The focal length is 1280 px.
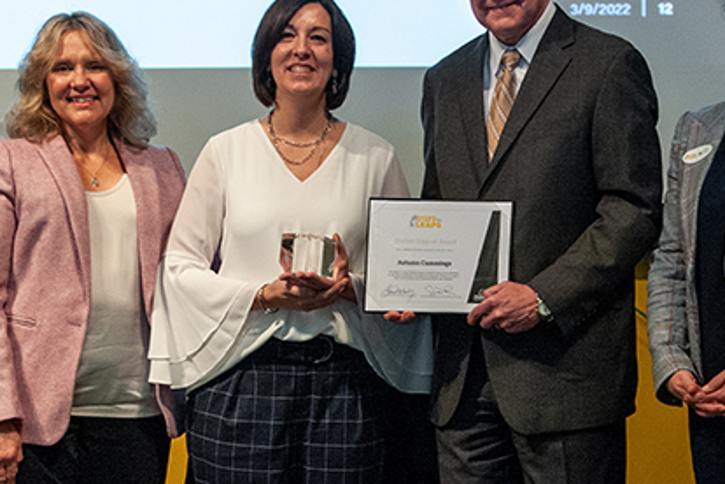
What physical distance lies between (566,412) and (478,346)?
0.67ft

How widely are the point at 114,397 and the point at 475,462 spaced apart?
703 mm

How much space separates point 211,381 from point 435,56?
116cm

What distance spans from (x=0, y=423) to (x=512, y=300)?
95cm

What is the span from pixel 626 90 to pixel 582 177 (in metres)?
0.17

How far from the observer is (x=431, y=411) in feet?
7.74

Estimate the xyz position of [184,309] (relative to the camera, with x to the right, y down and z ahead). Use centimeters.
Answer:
(-32, 12, 237)

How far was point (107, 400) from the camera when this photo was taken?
2.46 metres

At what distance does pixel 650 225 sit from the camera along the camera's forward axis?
2.24 meters

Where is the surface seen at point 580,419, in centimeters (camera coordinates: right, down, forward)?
(38, 31, 220)

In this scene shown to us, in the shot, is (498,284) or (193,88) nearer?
(498,284)

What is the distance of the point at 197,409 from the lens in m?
2.41

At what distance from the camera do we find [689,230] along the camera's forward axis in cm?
223

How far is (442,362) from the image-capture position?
2344mm

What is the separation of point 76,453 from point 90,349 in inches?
7.7

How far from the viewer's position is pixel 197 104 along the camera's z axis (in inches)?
129

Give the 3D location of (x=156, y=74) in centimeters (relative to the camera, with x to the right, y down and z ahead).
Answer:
(-52, -42, 329)

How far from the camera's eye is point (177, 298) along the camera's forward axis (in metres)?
2.38

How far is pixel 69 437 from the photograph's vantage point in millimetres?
2434

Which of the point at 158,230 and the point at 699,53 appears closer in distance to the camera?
the point at 158,230

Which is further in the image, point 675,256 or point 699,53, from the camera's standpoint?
point 699,53
